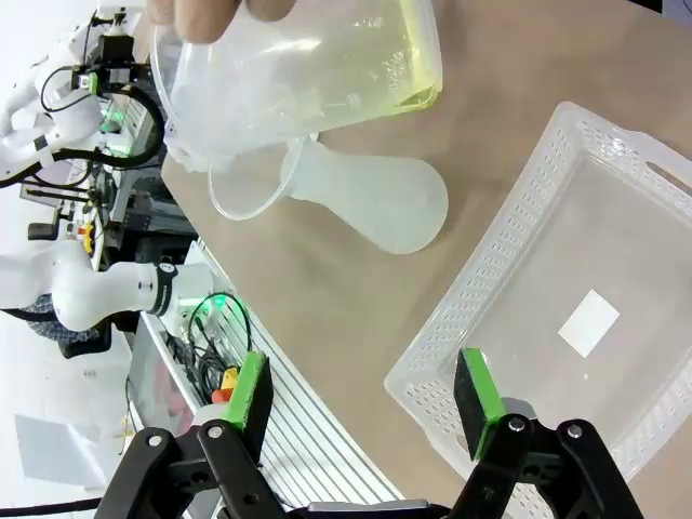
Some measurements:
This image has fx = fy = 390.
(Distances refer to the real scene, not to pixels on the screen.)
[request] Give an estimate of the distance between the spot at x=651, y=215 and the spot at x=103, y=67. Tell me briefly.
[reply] Straight line: 66.4 cm.
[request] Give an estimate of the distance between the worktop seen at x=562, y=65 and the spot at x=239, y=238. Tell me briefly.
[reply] Straight line: 53.4 cm.
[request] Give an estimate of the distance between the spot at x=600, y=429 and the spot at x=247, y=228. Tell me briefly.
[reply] Straight line: 56.2 cm.
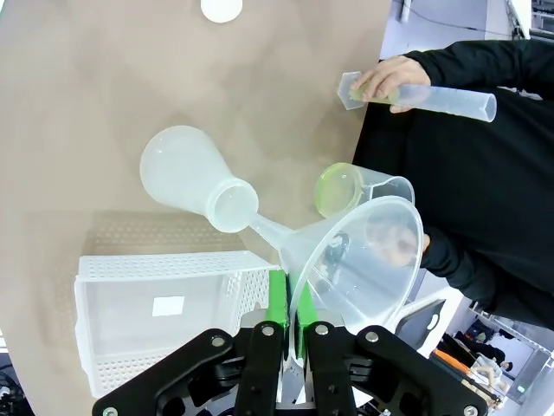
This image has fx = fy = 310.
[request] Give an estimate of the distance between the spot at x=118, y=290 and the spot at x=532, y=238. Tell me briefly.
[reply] Straight line: 64.4 cm.
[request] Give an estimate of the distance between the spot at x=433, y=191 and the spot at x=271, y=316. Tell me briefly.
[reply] Straight line: 49.4 cm.
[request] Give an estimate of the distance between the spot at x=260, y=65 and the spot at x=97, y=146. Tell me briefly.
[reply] Straight line: 24.3 cm.
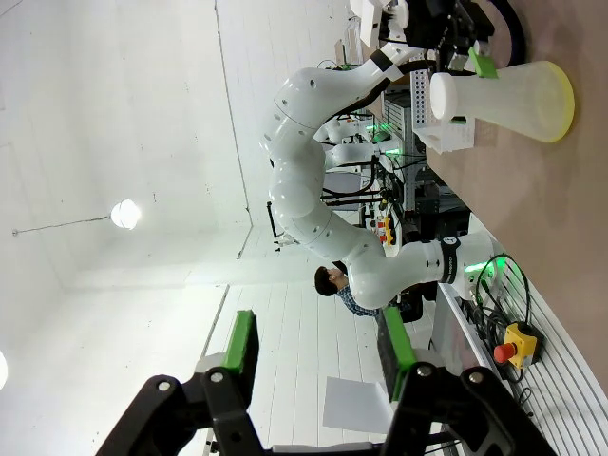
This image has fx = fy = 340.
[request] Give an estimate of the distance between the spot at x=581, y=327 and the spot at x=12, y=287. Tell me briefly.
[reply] Straight line: 476.3 cm.
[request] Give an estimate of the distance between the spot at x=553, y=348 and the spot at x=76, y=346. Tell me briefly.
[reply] Straight line: 393.8 cm.
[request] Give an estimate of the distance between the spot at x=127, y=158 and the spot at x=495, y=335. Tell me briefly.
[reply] Straight line: 505.1 cm.
